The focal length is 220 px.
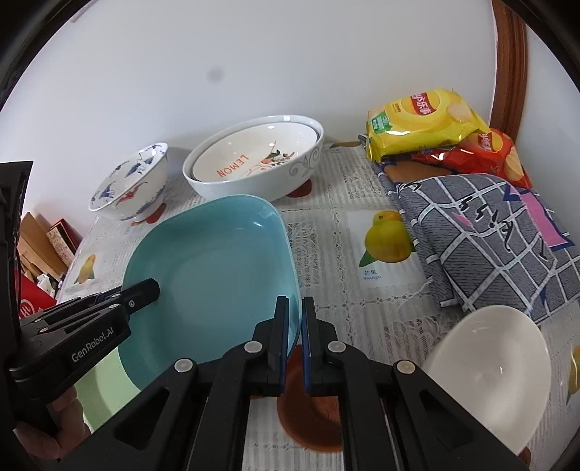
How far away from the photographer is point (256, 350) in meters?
0.074

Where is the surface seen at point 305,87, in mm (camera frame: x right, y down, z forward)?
(17, -268, 306)

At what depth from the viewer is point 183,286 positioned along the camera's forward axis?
176 mm

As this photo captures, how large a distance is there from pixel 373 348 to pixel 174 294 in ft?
0.573

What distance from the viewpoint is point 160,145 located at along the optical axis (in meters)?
0.330

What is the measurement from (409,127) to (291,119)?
17.9 cm

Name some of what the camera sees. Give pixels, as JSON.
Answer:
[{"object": "plain white bowl", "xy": [493, 366]}]

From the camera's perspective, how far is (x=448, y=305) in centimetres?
15.1

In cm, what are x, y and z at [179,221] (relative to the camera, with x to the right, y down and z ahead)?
(-10.4, -2.2, 18.1)

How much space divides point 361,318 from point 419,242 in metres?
0.091

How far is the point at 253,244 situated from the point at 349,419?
156mm

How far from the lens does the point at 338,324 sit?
0.178 metres

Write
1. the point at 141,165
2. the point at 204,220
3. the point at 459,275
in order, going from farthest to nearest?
1. the point at 141,165
2. the point at 204,220
3. the point at 459,275

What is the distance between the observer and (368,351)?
0.520ft

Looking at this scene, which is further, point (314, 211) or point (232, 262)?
point (314, 211)

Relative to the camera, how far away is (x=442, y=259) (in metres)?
0.157

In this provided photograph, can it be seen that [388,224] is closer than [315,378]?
No

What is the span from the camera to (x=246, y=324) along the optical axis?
149 millimetres
